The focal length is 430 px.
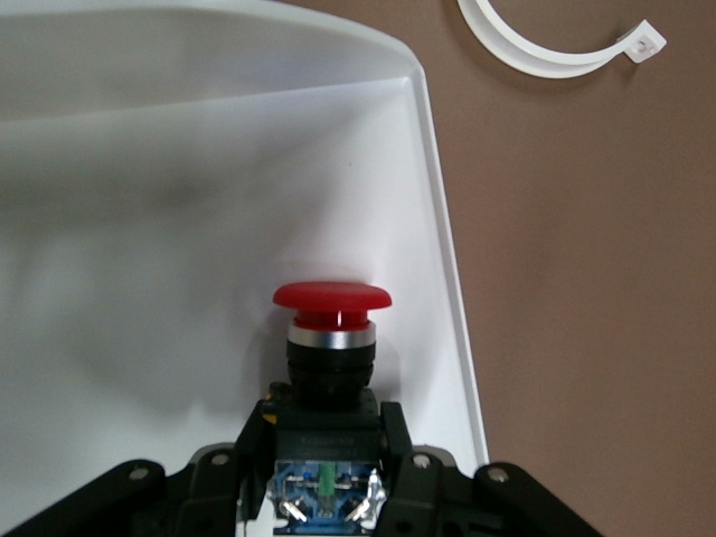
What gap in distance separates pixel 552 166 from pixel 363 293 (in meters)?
0.25

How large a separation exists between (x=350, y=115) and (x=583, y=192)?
24.4 cm

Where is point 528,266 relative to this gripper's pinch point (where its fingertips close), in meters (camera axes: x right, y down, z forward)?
(0.137, -0.062, 0.161)

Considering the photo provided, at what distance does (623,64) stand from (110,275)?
0.38 metres

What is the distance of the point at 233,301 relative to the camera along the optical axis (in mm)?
158

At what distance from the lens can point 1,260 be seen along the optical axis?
5.62 inches

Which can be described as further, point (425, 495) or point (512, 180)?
point (512, 180)

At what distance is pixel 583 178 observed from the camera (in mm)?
330

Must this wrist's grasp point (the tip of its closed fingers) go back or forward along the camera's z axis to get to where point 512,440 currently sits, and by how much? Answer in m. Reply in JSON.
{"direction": "forward", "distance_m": 0.161}

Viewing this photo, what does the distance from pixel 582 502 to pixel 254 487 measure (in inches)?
12.39

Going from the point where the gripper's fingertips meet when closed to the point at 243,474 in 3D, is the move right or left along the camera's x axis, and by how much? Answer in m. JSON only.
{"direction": "left", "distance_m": 0.021}

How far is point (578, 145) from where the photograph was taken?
0.33 m

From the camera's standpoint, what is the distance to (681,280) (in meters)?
0.34

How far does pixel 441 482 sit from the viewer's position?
0.11 metres

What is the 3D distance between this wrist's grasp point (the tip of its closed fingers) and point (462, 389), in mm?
53

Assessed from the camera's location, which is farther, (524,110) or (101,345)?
(524,110)

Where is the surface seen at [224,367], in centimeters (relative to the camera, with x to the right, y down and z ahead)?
(-5.0, 3.6, 15.8)

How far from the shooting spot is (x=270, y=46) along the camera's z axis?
0.12 metres

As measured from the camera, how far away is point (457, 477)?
4.61 inches

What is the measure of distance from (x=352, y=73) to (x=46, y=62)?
9.0 centimetres

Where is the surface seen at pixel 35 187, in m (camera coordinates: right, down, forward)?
(-0.109, -0.028, 0.144)

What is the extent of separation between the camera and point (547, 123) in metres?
0.33

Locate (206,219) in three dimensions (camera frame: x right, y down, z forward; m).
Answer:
(-0.055, -0.018, 0.155)

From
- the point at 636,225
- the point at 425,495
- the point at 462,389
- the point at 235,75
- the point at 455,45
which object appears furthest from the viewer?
the point at 636,225

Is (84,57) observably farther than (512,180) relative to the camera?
No

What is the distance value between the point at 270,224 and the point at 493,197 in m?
0.21

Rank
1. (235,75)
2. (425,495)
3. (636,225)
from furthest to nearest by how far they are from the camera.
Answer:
(636,225) → (235,75) → (425,495)
